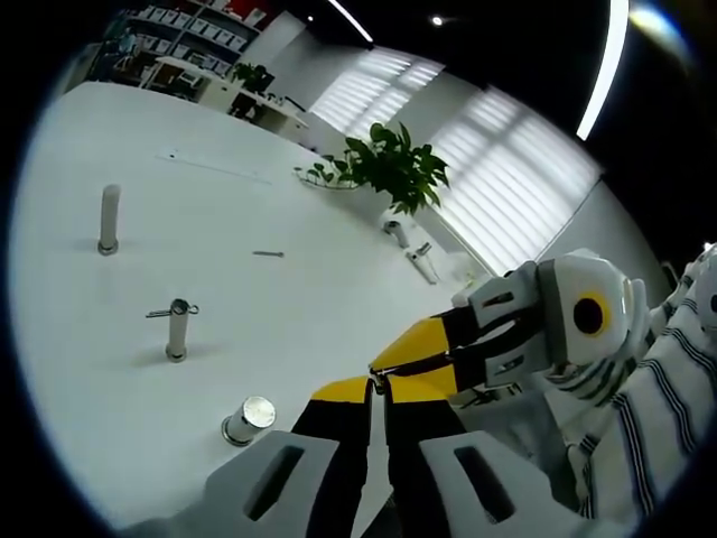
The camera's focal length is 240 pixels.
Q: Q: distance between point (285, 346) and point (379, 294) (centimetres)? Digits only.
A: 27.1
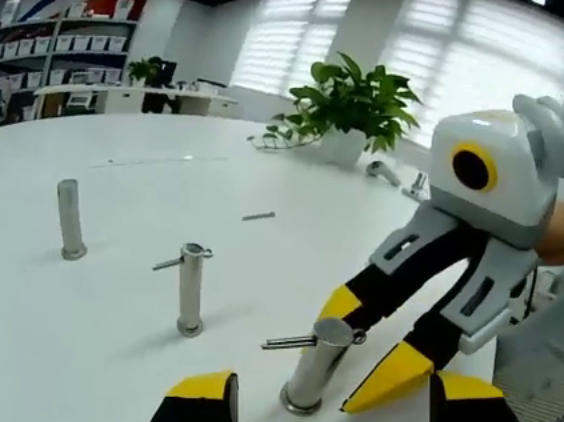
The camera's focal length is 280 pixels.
Q: Q: distance between point (244, 48) and point (224, 37) (centimetres)? Digits only.
A: 70.9
